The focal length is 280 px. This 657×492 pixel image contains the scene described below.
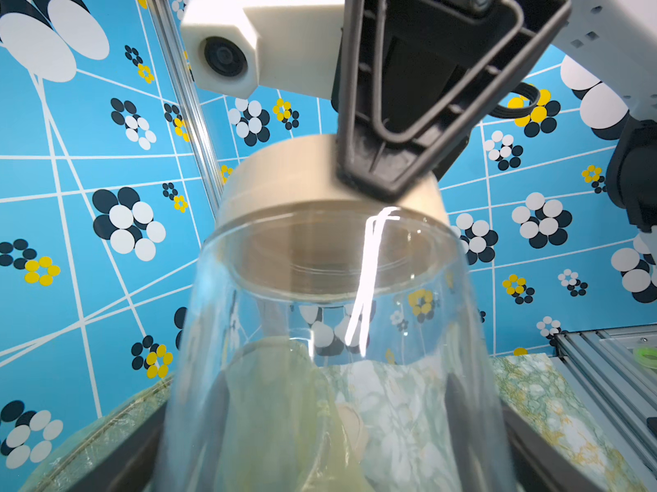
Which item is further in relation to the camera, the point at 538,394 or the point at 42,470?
the point at 538,394

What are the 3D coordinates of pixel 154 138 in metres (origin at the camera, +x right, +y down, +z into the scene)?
(-0.372, -0.216, 0.578)

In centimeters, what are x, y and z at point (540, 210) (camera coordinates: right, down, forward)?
(43.8, -6.9, 56.4)

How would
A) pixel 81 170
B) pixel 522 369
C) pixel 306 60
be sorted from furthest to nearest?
pixel 522 369, pixel 81 170, pixel 306 60

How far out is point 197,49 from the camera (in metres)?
0.12

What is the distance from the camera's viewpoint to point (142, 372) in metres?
0.49

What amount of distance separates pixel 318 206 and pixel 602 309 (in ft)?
2.57

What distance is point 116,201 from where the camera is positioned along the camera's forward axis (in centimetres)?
48.6

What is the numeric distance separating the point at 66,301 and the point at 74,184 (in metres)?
0.17

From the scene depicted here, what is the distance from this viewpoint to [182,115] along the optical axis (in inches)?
25.97

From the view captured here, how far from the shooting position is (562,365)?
556 mm

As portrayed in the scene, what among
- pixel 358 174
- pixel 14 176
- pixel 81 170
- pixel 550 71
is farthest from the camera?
pixel 550 71

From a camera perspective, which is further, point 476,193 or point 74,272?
point 476,193

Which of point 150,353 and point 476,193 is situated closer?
point 150,353

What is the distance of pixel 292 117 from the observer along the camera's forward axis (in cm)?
63.6

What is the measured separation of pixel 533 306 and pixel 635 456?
0.27 m

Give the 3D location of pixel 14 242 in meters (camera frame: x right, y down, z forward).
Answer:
(-0.406, -0.004, 0.357)

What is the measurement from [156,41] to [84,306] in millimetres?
563

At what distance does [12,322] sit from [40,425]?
0.417ft

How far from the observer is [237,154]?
0.69m

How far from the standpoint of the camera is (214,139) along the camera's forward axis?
0.69 metres

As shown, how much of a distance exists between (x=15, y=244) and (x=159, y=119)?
357 millimetres

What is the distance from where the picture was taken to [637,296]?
557 mm
